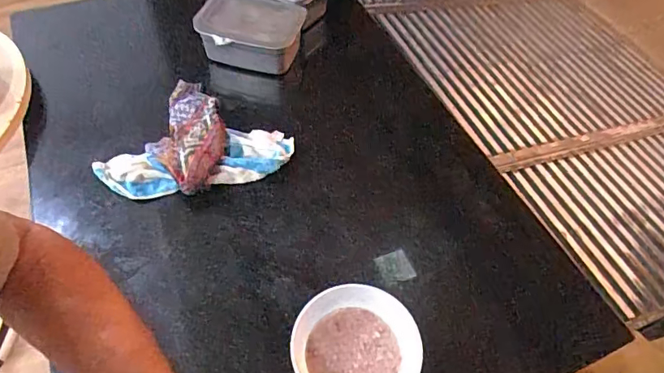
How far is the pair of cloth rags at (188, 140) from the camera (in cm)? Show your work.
Opposite edges: (91, 163), (287, 162)
Actual size ≈ 34.9 cm
Apparent size = √((287 − 91)² + (163 − 162)²) = 196 px
Focal length ≈ 480 px
Distance from the camera = focal length × actual size / apparent size = 480 × 34.9 / 196 = 85.5 cm
